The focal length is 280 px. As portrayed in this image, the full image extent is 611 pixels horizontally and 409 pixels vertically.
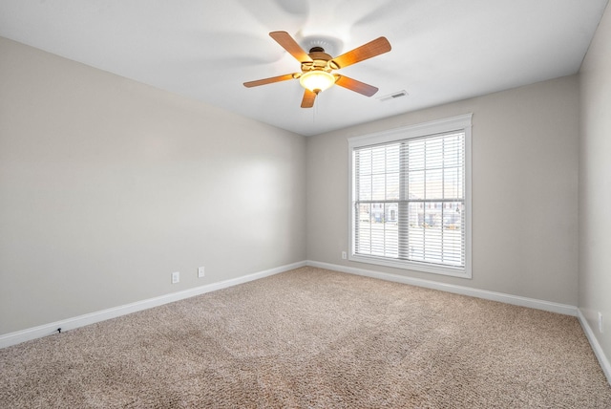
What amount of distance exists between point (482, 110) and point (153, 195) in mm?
4009

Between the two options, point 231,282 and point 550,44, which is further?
point 231,282

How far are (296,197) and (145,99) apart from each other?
2.72 m

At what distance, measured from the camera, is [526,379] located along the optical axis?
5.96ft

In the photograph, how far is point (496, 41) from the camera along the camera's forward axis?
7.48 feet

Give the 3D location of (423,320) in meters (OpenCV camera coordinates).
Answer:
(1.16, 1.14, 2.74)

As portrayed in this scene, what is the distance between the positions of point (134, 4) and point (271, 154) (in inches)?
110

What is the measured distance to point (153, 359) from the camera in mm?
2057

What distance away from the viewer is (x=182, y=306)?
316 centimetres

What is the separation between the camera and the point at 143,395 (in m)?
1.67

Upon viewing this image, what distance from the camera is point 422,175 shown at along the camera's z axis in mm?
3928

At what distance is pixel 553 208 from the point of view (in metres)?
2.93

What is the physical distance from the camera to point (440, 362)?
2.01 m

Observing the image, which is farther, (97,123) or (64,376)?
(97,123)

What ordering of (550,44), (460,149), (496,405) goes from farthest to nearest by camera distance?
1. (460,149)
2. (550,44)
3. (496,405)

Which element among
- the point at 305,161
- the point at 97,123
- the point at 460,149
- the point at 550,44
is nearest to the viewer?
the point at 550,44

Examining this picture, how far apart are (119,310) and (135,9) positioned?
2.70 m

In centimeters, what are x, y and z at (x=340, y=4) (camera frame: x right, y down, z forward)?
(23, -134, 188)

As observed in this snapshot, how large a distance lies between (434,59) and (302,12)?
1368 millimetres

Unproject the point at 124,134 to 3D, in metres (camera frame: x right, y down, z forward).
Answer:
(-1.89, -0.73, 2.93)

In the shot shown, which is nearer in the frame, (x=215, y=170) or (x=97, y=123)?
(x=97, y=123)

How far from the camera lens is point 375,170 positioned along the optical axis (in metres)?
4.44

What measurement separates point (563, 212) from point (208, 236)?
159 inches
